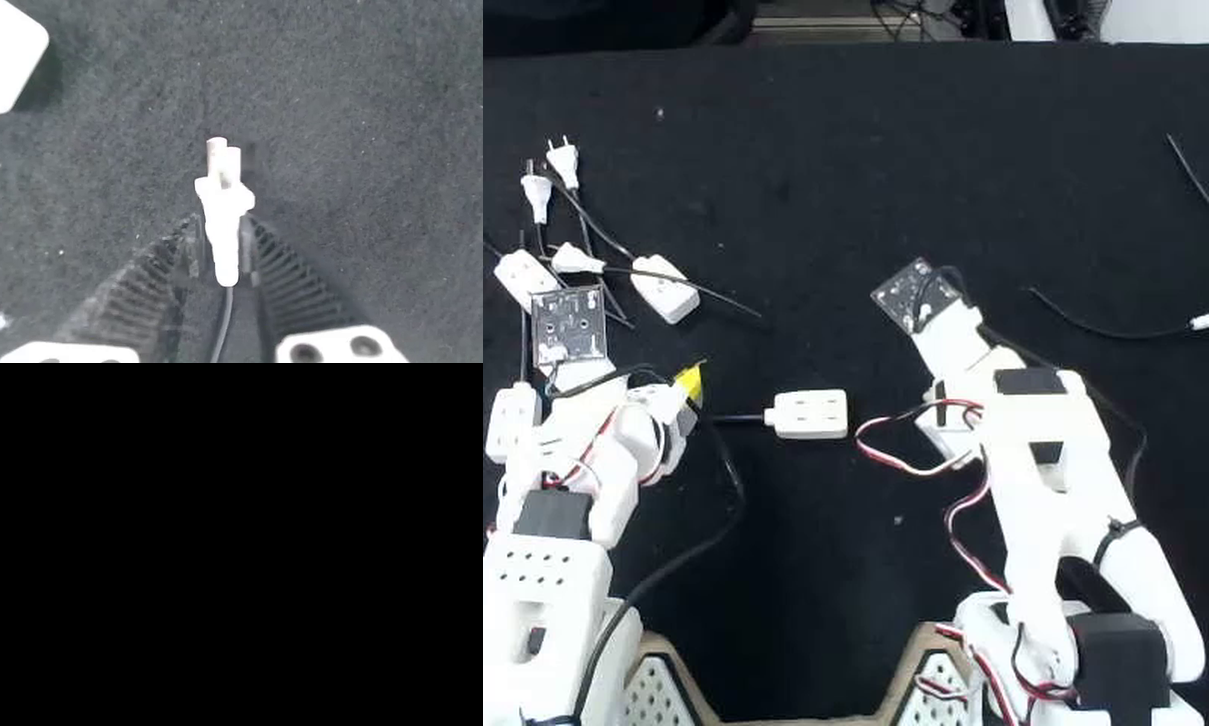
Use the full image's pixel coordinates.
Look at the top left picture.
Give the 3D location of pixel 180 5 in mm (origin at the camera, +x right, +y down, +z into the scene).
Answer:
(-19, -54, 114)

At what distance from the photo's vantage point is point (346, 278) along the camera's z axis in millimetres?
148

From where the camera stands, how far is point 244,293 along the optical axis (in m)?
0.143

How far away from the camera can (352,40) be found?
0.124 m

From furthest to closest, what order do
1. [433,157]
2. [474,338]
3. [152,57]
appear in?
[474,338]
[433,157]
[152,57]

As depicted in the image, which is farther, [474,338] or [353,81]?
[474,338]

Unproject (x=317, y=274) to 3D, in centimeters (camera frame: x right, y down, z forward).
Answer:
(2.0, 2.4, 9.8)

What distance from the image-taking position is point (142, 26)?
0.114 metres

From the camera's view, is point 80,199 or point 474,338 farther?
point 474,338

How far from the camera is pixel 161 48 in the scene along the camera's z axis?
11.7 centimetres

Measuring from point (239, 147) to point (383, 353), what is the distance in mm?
75

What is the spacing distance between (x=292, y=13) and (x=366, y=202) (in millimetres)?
71

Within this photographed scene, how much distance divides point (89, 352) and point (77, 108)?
0.246 feet

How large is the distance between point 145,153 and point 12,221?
4.9 centimetres

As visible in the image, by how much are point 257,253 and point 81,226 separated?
0.062 metres

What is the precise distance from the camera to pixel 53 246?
12.8cm

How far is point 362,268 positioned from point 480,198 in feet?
0.172

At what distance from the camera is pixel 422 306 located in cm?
15.6

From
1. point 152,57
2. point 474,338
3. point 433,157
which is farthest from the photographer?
point 474,338

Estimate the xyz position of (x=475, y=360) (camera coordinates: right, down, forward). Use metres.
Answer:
(0.103, 0.079, 0.168)

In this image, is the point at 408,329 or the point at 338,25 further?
the point at 408,329

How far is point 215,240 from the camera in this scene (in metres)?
0.120

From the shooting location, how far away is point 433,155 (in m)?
0.140
